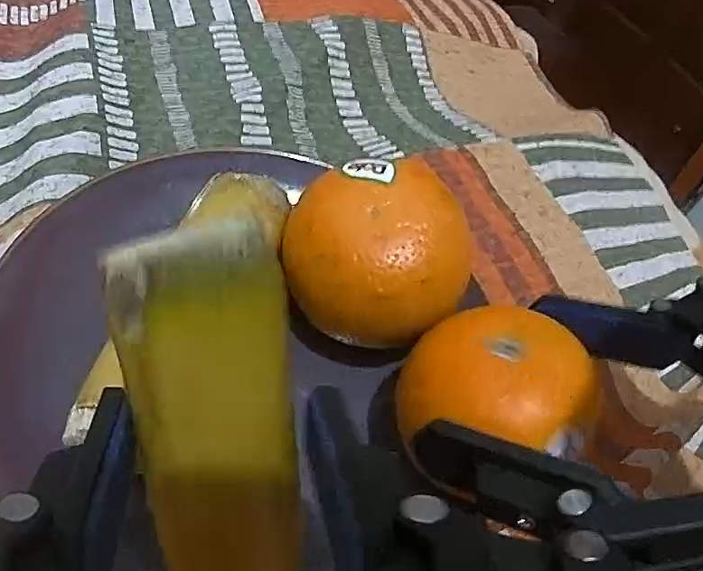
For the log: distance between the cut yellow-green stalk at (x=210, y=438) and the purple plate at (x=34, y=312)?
Approx. 11 cm
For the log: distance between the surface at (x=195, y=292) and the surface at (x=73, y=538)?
Approx. 4 cm
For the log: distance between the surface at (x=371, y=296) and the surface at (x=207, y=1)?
Approx. 23 cm
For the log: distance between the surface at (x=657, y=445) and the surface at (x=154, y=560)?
Approx. 19 cm
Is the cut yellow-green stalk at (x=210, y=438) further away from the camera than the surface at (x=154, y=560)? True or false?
False
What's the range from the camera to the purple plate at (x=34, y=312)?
Approx. 17 cm
